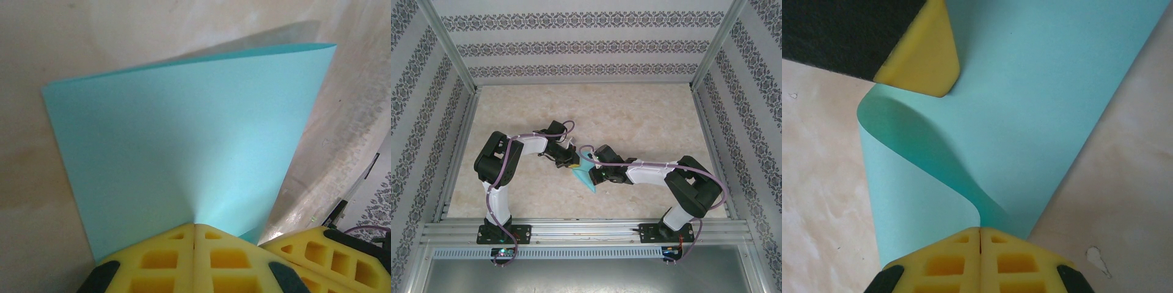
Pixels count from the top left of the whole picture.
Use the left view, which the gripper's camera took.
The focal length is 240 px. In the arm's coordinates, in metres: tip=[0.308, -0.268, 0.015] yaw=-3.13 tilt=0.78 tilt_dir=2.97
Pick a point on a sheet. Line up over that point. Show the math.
Sheet: at (182, 134)
Going straight down, the gripper lands at: (190, 233)
Offset right in the image ≈ -0.005 m
Offset up in the image ≈ 0.048 m
Image right, in the arm's axes = (cos(yaw), sin(yaw)) = (cos(-3.13), sin(-3.13)) = (-1.000, -0.012)
Image up, in the arm's axes = (-sin(yaw), cos(yaw)) = (0.012, -1.000)
Move = offset right · image right + offset up · image up = -0.005 · (-1.000, -0.012) + 0.048 · (0.012, -1.000) = (0.006, -0.048) m
New position = tip + move = (0.308, -0.268) + (0.006, -0.048) = (0.314, -0.316) m
Length of the move = √(0.006² + (-0.048)²) = 0.048 m
Lined up before the move (within 0.02 m)? 0.048 ≥ 0.02, so no
